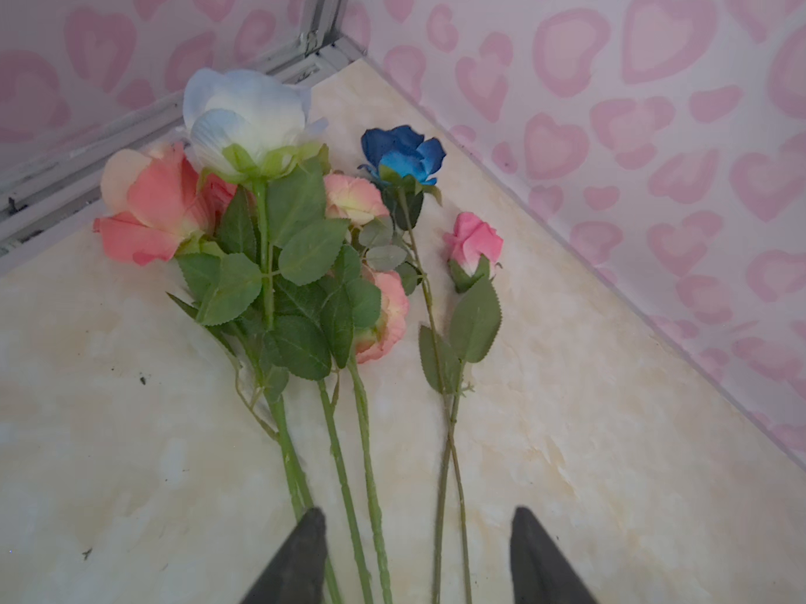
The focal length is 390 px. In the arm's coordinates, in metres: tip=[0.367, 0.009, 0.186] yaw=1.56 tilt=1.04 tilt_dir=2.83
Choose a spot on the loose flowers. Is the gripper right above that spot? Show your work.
Loose flowers: at (294, 272)
Where the gripper would land: (281, 531)
Gap right in the picture: about -0.023 m, ignoring height (the point only appears right of the landing spot because of the viewpoint)
Gap up in the picture: about 0.136 m
Picture right, in the arm's axes = (cos(yaw), sin(yaw)) = (cos(1.56), sin(1.56)) = (0.011, 1.000)
Picture up, in the arm's axes = (-sin(yaw), cos(yaw)) = (-1.000, 0.011)
Move = gap right * picture right + gap up * picture up = -0.023 * (0.011, 1.000) + 0.136 * (-1.000, 0.011) = (-0.136, -0.022) m
Target = tip + move = (0.367, 0.009) + (-0.136, -0.022) = (0.231, -0.013) m
Distance to move = sqrt((-0.136)^2 + (-0.022)^2) = 0.138 m
Lined up (within 0.02 m)? 0.138 >= 0.02, so no
